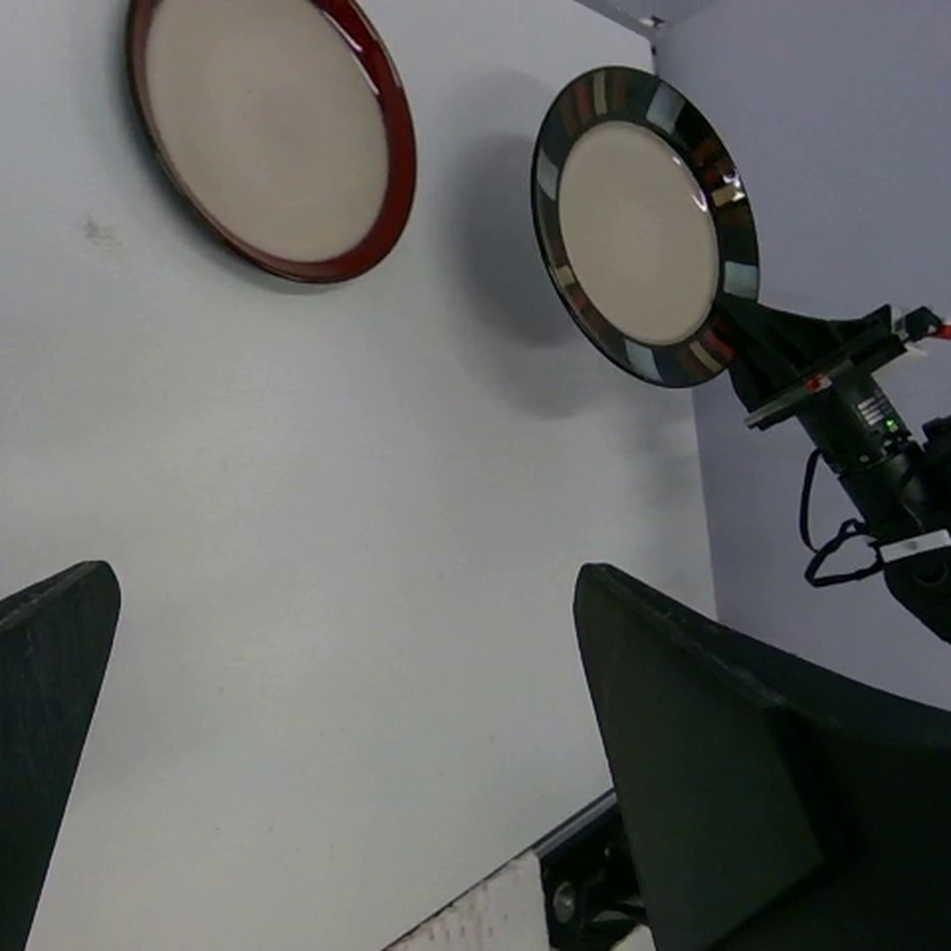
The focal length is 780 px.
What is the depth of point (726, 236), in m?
0.581
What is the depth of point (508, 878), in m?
0.567
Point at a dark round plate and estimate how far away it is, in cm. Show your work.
Location: (644, 226)
Endpoints: (593, 72), (697, 383)
Size in the image = √((697 - 593)² + (383 - 72)²) = 328 px
True size ≈ 21.9 cm
Distance from the camera = focal length × true size / size in the image = 780 × 21.9 / 328 = 52.1 cm
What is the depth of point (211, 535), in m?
0.420
